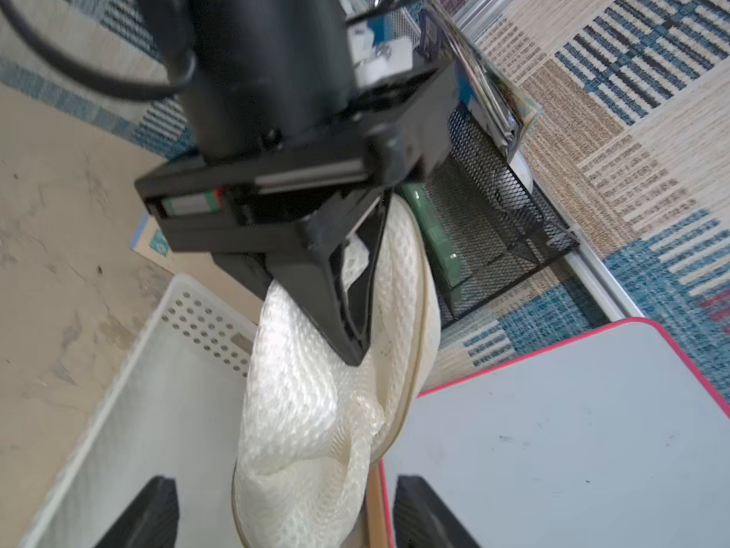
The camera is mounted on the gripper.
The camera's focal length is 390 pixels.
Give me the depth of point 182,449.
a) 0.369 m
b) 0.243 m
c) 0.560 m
a
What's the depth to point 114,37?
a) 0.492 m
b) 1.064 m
a
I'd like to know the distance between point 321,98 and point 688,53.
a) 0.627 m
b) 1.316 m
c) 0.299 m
a
